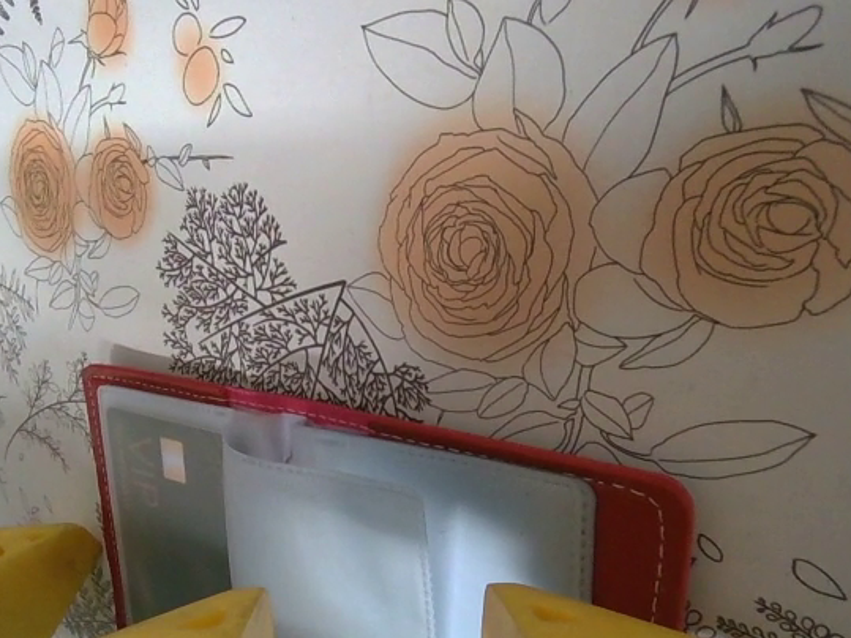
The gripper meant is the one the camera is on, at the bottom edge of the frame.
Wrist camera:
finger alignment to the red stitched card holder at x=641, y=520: 3.9 cm right; 1.4 cm up
